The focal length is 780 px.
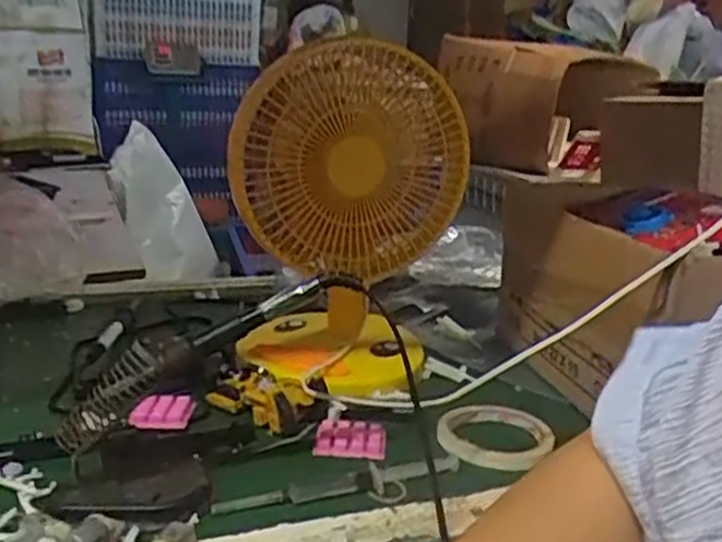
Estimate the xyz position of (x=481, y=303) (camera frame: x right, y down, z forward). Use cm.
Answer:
(14.7, 3.9, 94.3)

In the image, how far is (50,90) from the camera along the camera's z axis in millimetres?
1870

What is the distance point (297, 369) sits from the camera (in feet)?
2.401

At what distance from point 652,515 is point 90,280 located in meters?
0.837

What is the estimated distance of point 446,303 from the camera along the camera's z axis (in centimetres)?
93.5

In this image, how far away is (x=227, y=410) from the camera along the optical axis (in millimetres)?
699

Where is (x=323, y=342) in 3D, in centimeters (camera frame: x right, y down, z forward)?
(-3.9, 7.5, 81.3)

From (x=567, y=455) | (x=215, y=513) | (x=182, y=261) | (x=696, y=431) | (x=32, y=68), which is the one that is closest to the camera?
(x=696, y=431)

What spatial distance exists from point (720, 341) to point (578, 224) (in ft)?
1.301

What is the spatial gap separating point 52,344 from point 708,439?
710mm

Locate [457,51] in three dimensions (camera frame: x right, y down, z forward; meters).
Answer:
(0.220, -0.501, 1.771)

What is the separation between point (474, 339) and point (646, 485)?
0.549 meters

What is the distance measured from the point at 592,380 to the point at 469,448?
15.4 cm

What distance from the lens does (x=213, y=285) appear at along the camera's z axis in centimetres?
101.3

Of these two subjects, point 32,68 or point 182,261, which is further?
point 182,261

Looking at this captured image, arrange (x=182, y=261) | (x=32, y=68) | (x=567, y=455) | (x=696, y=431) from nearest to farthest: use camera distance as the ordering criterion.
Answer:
(x=696, y=431), (x=567, y=455), (x=32, y=68), (x=182, y=261)

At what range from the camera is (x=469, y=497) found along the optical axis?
567mm

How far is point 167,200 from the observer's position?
2.239 metres

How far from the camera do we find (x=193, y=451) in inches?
24.78

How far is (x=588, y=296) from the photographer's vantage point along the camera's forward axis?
2.467 ft

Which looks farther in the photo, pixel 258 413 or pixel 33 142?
pixel 33 142

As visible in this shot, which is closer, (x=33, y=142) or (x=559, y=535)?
(x=559, y=535)

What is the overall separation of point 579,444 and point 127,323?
2.000 feet
